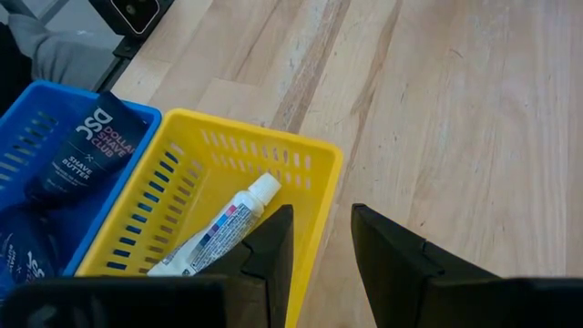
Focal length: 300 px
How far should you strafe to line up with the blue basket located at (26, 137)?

Left 19.9 centimetres.

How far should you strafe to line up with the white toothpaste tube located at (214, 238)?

Left 5.9 centimetres.

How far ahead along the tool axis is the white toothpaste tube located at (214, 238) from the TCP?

6.0 centimetres.

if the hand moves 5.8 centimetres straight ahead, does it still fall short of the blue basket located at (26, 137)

Yes.

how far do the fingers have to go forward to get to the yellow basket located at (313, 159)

6.8 centimetres.

